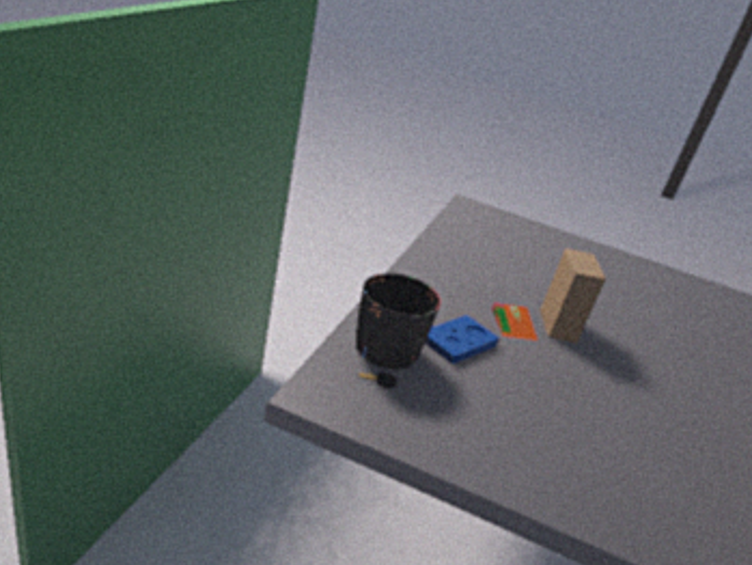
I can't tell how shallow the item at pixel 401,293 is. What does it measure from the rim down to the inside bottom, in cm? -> 8.3 cm.
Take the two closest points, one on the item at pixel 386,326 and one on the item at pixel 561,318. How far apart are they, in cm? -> 20.8 cm.
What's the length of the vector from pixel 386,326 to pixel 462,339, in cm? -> 14.6 cm.
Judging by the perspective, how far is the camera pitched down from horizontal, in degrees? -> 29 degrees.
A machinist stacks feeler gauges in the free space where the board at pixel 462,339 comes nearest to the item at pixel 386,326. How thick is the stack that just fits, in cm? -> 1.3 cm.
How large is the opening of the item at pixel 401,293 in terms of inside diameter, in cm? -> 9.5 cm.
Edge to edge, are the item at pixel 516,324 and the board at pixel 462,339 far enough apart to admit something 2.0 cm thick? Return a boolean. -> True
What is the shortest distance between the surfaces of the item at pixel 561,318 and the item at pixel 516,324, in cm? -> 1.9 cm.
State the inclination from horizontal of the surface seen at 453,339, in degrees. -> 1 degree.
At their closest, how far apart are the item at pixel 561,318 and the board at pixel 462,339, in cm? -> 9.4 cm.
